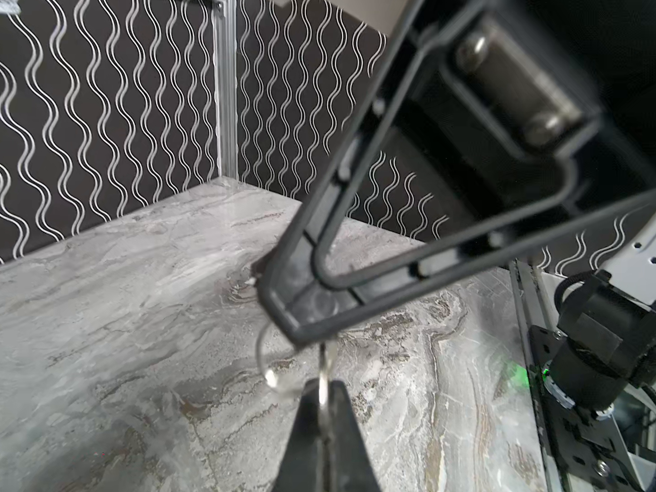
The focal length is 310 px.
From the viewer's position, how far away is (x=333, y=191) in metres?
0.066

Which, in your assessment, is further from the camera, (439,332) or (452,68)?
(439,332)

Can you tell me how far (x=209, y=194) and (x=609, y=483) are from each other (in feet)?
2.444

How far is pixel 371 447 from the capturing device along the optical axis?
0.312 metres

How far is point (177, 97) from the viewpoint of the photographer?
653 millimetres

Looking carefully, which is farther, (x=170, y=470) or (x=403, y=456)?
(x=403, y=456)

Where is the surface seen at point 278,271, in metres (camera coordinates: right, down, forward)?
(-0.010, 0.005, 0.064)

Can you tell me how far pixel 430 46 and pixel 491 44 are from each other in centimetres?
1.2

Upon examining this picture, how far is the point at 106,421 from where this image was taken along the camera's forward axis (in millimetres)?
298

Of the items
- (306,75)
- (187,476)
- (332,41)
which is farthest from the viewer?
(306,75)

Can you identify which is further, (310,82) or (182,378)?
(310,82)

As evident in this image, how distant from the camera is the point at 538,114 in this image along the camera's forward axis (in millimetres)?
61

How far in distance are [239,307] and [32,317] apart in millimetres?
239

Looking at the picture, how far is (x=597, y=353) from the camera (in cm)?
31.7

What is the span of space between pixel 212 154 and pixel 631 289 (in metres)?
0.822

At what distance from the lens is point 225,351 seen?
37.6cm

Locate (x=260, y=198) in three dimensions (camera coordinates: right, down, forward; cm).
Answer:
(-16.2, -11.0, 72.6)

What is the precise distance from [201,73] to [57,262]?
0.471 meters

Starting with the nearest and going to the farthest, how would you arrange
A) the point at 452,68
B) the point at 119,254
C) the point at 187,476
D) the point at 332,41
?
1. the point at 452,68
2. the point at 187,476
3. the point at 119,254
4. the point at 332,41

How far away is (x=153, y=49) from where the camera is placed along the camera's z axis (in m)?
0.573

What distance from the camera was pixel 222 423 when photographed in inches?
12.25

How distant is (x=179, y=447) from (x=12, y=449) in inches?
5.24

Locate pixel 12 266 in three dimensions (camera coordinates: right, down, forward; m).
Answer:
(-0.451, 0.026, 0.440)
